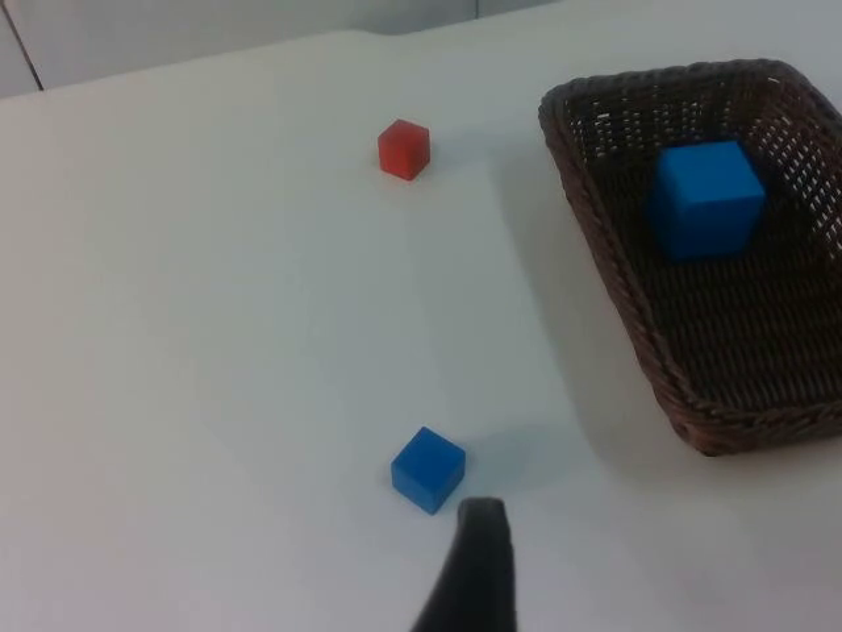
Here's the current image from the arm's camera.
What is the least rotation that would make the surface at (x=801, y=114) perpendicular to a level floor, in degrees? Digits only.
15
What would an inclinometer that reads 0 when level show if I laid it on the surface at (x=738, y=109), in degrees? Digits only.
75
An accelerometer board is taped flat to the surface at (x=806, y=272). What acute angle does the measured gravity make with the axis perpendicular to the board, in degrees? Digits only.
2
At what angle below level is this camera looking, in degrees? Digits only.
49
